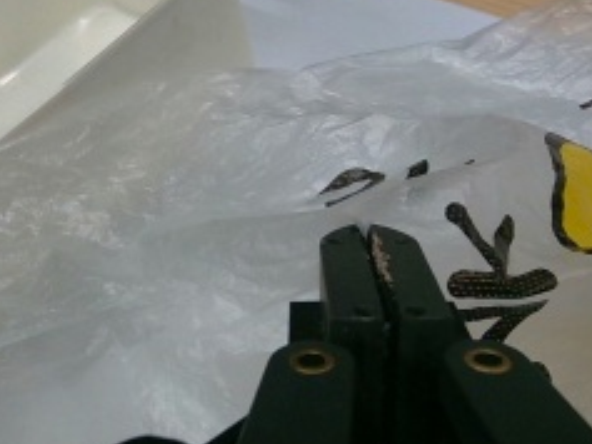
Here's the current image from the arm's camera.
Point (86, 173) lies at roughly 0.243 m from the camera.
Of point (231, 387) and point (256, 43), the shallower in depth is point (231, 387).
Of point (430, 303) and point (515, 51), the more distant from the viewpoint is point (515, 51).
